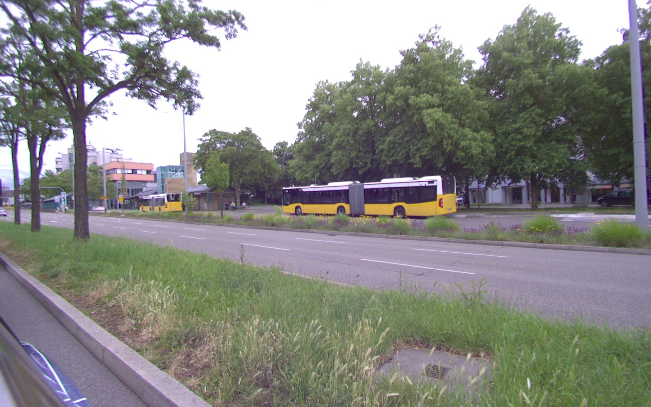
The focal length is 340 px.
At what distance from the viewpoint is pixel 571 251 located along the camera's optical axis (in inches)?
415

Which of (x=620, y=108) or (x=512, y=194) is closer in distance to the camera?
(x=620, y=108)

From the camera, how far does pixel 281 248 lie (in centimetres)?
1196

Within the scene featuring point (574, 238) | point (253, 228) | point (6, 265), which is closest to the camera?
point (6, 265)

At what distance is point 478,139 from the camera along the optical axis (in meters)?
23.9

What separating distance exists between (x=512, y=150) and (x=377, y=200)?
11.0 meters

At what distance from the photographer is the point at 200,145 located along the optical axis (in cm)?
5172

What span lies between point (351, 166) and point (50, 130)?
24229mm

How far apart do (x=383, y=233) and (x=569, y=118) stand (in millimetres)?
20655

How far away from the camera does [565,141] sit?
2582 cm

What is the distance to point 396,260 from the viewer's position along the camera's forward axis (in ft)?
29.7

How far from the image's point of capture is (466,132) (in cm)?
2390

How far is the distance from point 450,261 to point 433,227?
6.41 metres

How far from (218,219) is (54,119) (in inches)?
599

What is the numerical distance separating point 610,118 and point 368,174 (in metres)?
19.4

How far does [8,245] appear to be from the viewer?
40.0 ft

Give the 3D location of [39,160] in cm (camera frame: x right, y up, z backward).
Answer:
(-1465, 210, -1765)

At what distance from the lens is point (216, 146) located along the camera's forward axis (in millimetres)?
51025

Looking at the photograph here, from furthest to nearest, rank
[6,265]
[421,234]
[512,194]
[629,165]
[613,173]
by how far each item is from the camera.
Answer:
[512,194] → [613,173] → [629,165] → [421,234] → [6,265]

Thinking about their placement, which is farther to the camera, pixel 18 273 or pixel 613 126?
pixel 613 126

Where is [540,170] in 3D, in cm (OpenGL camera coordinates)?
(1642, 230, -2524)

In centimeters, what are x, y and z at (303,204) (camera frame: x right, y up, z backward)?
(-165, -19, -3380)

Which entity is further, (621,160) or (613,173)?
(613,173)
